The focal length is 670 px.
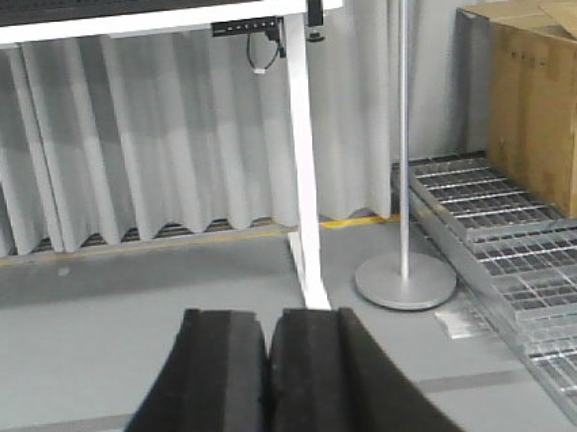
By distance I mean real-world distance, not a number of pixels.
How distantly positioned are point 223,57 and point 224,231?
567mm

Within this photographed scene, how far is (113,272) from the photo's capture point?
2.051 metres

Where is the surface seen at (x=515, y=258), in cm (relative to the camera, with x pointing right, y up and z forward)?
(55.9, -10.5, 169.9)

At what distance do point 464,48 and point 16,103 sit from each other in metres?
1.416

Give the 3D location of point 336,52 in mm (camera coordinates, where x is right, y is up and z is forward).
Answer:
(142, 493, 2006)

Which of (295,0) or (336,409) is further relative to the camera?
(295,0)

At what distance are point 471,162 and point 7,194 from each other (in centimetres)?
143.6

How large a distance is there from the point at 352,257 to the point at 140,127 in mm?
759

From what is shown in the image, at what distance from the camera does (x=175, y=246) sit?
2.165 meters

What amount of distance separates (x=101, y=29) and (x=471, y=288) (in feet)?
3.700

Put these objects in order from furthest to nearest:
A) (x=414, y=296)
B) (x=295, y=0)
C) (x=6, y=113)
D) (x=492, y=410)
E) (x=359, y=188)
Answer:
(x=359, y=188)
(x=6, y=113)
(x=414, y=296)
(x=492, y=410)
(x=295, y=0)

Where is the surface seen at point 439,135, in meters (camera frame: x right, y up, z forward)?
(0.519, 0.280, 2.330)

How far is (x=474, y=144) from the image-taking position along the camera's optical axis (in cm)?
237.1

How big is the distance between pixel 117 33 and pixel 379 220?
1221 millimetres

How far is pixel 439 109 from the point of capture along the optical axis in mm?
2284

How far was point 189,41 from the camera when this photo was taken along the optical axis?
77.12 inches

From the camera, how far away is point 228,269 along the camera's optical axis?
2.020 metres

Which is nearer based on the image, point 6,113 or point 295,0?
point 295,0

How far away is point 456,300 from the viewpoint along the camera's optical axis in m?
1.780

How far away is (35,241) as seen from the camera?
215.0 centimetres

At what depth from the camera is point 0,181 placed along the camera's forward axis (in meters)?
2.030

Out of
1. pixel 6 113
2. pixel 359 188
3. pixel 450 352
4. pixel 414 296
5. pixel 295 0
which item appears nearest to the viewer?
pixel 295 0

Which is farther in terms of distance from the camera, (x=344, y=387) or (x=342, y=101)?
(x=342, y=101)
